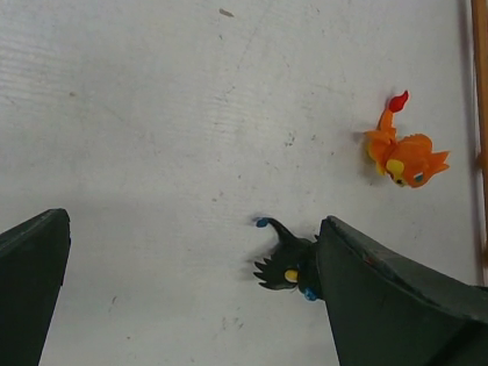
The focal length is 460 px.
Query: Reading the image from left to right, which do you come to first, the black toy seen at (291, 267) or the orange winged toy seen at (407, 159)?
Result: The black toy.
Query: Judged from the camera's view, is the sentence 'the black toy seen at (291, 267) is not on the gripper's left' true or false?
Result: True.
